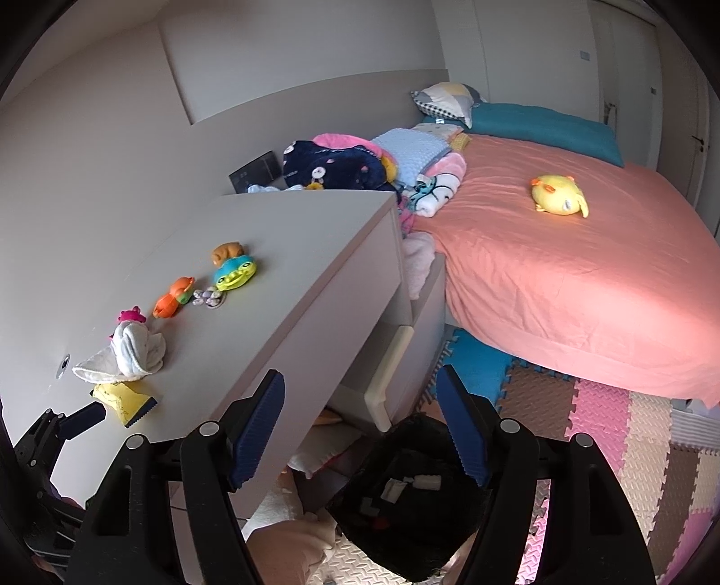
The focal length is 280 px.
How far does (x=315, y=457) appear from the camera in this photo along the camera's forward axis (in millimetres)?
686

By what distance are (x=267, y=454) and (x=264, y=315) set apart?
166 mm

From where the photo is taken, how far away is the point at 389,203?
39.4 cm

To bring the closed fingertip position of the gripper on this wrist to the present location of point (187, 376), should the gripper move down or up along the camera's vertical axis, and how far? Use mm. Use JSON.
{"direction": "down", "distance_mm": 38}

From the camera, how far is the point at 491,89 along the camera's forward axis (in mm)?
1816

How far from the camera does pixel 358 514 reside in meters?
0.643

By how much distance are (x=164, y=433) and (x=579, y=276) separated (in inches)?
34.78

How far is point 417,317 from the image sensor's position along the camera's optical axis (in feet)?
2.127

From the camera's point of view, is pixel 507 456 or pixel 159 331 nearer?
pixel 507 456

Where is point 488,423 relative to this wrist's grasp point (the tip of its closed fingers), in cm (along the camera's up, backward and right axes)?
(-0.3, 5.2, 4.1)

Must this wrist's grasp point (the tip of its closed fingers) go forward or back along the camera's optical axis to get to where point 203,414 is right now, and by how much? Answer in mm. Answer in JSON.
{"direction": "forward", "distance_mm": 72}

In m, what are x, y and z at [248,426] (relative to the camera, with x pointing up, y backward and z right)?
(-0.039, -0.077, -0.036)

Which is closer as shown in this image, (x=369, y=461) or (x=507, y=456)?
(x=507, y=456)

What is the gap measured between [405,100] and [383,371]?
158.5cm

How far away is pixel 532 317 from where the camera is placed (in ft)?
2.348

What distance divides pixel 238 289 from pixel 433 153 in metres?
0.921

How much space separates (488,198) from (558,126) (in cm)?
110.6

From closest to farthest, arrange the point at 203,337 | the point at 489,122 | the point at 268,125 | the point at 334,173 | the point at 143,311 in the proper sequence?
the point at 203,337
the point at 143,311
the point at 334,173
the point at 268,125
the point at 489,122

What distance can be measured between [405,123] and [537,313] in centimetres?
133.9

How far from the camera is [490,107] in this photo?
1.337m

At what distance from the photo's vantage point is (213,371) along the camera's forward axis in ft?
0.760

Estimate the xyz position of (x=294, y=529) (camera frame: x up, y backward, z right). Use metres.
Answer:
(-0.544, -0.484, -0.156)

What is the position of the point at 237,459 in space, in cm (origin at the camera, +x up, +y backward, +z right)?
(-4.6, -6.6, -3.6)

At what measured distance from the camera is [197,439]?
65mm

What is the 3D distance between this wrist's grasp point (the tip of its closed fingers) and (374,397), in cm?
42.8

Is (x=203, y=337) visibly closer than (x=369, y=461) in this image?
Yes

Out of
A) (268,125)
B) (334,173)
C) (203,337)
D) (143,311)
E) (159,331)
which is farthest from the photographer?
(268,125)
